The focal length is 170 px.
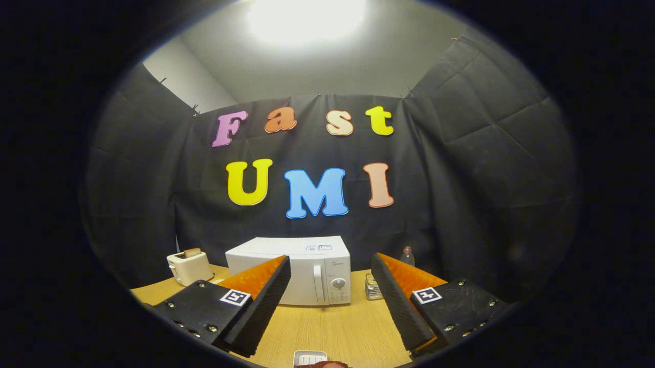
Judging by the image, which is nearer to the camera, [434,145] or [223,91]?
[434,145]

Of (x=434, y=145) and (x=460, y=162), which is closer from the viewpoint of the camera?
(x=460, y=162)

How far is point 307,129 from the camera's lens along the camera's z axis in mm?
1004

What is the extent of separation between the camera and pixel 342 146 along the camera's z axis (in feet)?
3.260

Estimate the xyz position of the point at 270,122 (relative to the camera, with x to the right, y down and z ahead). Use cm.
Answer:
(-42.4, -53.5, 101.2)

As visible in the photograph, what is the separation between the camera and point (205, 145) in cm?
92.9

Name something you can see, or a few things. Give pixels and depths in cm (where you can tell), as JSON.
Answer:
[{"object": "toaster", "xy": [188, 267]}, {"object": "microwave", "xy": [297, 270], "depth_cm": 42.3}, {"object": "glass jar", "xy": [374, 286]}, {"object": "bench", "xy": [338, 327]}, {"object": "small white tray", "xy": [310, 358]}]

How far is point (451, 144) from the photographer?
0.624 meters

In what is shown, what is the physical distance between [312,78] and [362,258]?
263.8 centimetres

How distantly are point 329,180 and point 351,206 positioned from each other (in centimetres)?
21.2

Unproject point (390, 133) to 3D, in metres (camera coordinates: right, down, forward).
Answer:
(0.390, -0.443, 1.028)

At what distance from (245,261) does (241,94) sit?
2.999m

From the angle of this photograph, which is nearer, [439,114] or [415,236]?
[439,114]

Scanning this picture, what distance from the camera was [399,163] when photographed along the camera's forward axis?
0.970m

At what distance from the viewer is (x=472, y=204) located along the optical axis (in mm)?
525

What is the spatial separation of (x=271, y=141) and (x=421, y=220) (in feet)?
3.466

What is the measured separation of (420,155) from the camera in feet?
2.958

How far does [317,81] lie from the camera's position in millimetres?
2004
